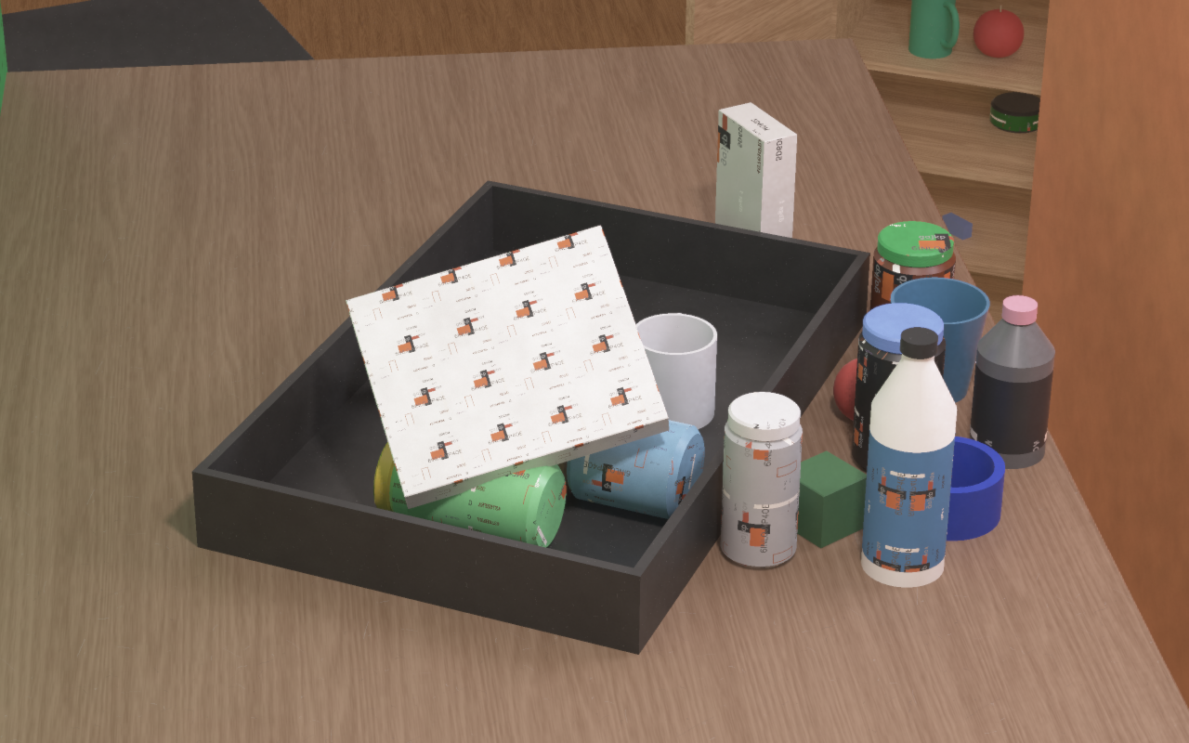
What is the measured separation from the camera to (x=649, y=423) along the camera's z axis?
7.693ft

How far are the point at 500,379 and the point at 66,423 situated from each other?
0.447 meters

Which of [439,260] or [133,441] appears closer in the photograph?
[133,441]

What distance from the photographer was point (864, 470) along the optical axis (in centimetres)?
250.7

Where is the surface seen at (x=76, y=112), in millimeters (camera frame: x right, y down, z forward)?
(-575, -287, 3148)

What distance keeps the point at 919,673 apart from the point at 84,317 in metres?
0.945

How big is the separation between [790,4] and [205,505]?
195.3 cm

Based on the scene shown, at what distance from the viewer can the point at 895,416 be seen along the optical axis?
2.276 m

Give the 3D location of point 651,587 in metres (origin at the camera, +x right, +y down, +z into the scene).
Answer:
(0.045, 0.172, 2.258)

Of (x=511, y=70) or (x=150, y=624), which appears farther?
(x=511, y=70)

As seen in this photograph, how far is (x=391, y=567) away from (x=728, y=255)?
59.6 cm

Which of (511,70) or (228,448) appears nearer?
(228,448)

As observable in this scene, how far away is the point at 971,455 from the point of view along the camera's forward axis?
2.458m

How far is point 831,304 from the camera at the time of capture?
2617mm

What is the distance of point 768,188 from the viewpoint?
272.7 centimetres

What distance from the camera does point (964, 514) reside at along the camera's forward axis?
2397mm

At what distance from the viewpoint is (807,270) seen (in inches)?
107.56

